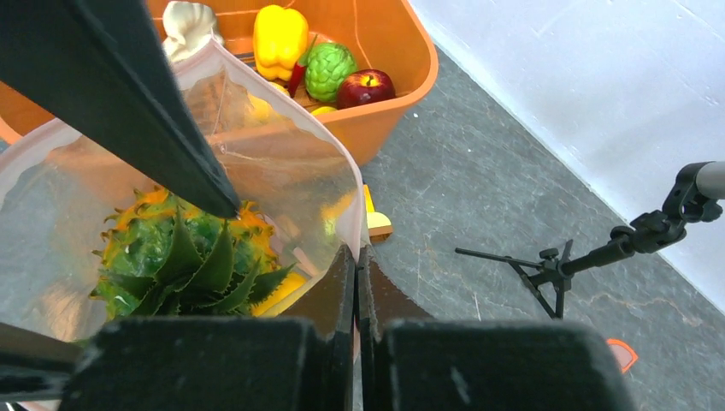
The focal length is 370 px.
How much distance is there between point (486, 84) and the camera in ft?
2.079

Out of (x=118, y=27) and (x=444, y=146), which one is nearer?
(x=118, y=27)

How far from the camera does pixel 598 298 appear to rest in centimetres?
50.9

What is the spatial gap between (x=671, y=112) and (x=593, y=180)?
0.142 metres

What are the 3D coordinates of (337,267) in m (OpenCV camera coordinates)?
(-0.007, 0.018, 0.113)

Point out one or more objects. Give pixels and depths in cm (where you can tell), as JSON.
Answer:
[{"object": "pink zipper strip", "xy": [354, 173]}, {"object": "orange tub", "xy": [402, 76], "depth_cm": 44.0}, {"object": "red apple", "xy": [366, 87], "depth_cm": 41.7}, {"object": "yellow pepper", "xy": [279, 36], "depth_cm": 45.5}]

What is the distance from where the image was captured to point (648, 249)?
329 millimetres

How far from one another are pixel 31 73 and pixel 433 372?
3.80 inches

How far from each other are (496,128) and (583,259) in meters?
0.273

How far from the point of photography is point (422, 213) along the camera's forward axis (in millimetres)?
497

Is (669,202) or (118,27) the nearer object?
(118,27)

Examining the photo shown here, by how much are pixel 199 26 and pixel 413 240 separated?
14.71 inches

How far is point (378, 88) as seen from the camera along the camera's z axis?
419 millimetres

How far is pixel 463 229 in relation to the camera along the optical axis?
0.502 m

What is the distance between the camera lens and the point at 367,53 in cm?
50.1

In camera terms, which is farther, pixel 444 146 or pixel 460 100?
pixel 460 100

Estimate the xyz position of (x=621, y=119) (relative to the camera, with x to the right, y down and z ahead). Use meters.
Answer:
(0.377, -0.126, 0.529)

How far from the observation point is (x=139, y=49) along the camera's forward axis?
0.217ft
